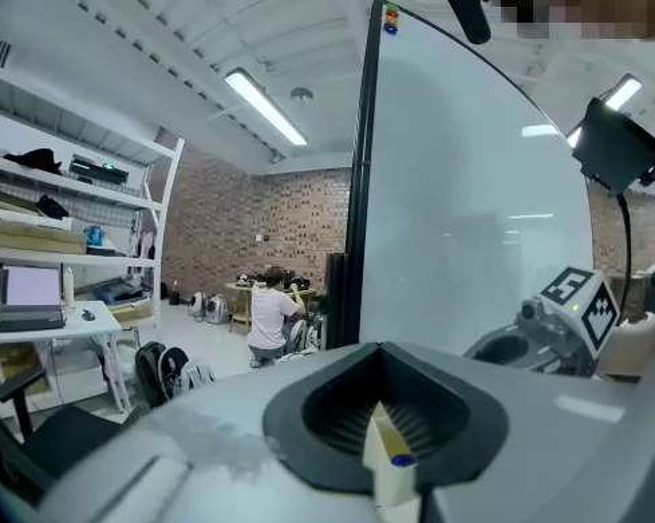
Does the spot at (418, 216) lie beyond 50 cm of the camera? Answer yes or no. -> No.
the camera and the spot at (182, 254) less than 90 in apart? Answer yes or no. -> No.
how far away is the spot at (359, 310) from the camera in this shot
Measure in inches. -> ~8.6 in.
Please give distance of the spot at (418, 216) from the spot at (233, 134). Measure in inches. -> ~115.0 in.
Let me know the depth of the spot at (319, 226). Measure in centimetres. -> ~263.1 cm.
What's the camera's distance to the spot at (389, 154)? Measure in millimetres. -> ~227 mm.
